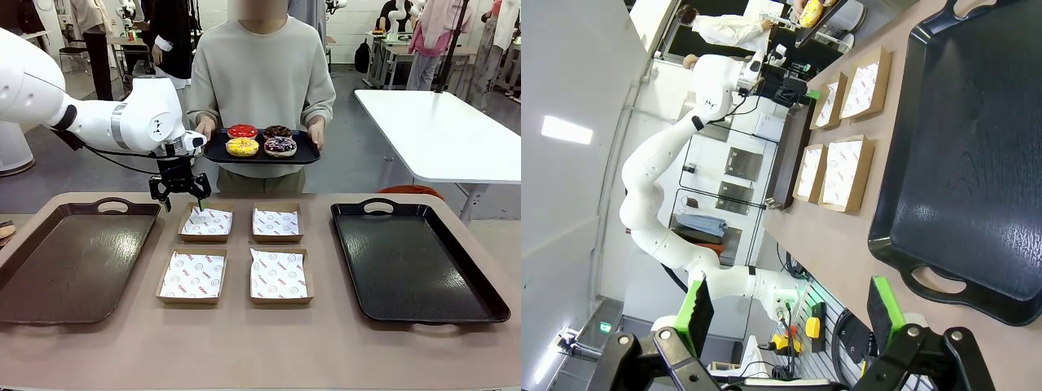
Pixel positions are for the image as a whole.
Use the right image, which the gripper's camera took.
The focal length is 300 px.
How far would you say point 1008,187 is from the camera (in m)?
0.234

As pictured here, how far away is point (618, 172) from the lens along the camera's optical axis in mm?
3680

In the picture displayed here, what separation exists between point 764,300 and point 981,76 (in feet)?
3.069

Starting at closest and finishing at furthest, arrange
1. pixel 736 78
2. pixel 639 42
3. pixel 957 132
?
pixel 957 132 < pixel 736 78 < pixel 639 42

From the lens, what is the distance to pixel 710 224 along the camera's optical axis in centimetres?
398.6

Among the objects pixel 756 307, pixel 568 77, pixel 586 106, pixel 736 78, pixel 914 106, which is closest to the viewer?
pixel 914 106

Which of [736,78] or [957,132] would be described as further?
[736,78]

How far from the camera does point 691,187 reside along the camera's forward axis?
399.3 centimetres

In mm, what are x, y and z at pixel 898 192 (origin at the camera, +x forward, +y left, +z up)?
(407, -163, 13)

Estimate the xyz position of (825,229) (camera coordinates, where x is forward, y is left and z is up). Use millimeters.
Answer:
(624, -86, -58)

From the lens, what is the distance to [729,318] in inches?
169.04

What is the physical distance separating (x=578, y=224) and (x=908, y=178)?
140.06 inches

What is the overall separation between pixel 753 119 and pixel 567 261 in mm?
3118

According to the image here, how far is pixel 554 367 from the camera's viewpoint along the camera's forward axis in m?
2.106

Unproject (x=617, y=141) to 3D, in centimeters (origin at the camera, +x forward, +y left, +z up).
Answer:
(347.2, 224.9, 80.1)

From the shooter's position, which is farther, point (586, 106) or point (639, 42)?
point (639, 42)

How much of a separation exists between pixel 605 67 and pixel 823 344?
3.210 m

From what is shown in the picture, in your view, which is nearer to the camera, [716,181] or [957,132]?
[957,132]

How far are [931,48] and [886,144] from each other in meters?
0.182

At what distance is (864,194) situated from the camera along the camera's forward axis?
509 mm

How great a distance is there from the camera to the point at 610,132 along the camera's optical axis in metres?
3.190

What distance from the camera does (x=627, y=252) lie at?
380.5cm

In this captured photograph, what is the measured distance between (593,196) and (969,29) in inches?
152.36
